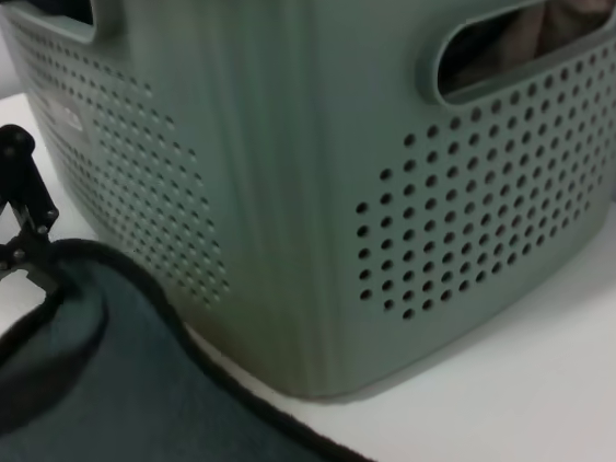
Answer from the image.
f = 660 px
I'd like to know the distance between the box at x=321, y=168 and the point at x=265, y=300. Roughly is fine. 7 cm
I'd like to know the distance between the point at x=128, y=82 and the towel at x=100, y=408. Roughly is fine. 14 cm
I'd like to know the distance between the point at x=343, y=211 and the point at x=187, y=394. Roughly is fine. 12 cm
